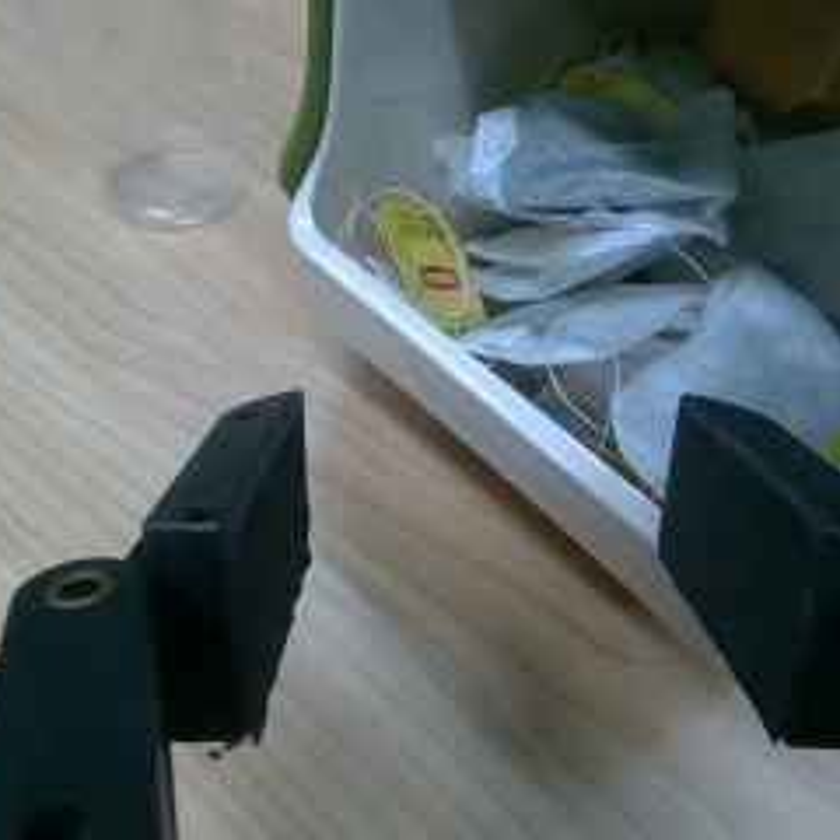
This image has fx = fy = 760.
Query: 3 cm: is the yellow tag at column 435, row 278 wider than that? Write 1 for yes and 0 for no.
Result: 0
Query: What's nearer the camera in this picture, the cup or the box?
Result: box
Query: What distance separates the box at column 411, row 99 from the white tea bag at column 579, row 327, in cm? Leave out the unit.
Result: 6.4
